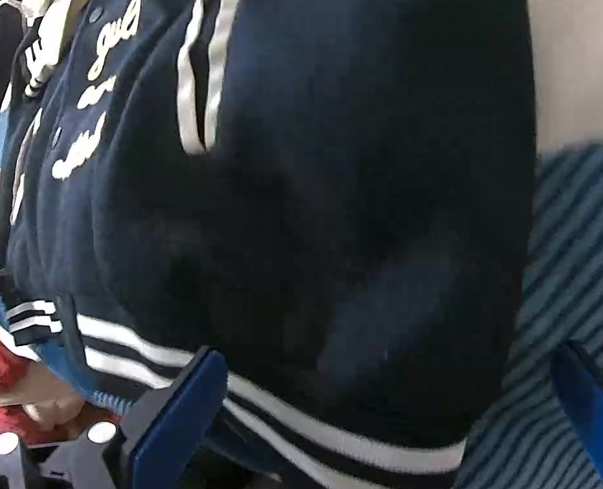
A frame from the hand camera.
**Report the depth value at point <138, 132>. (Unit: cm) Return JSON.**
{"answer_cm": 14.8}

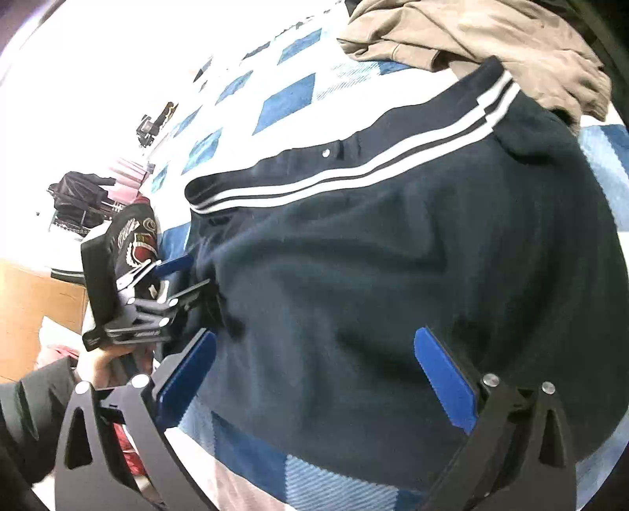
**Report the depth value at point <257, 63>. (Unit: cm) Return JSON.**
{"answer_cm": 60.9}

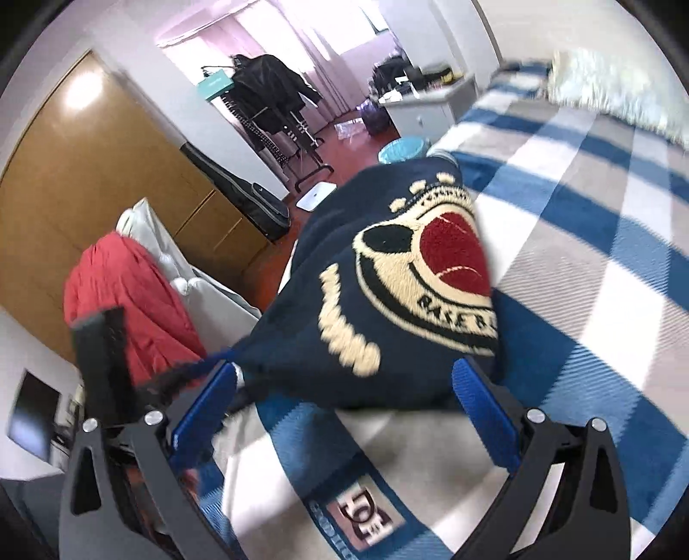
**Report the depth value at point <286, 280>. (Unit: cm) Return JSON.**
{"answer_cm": 36.7}

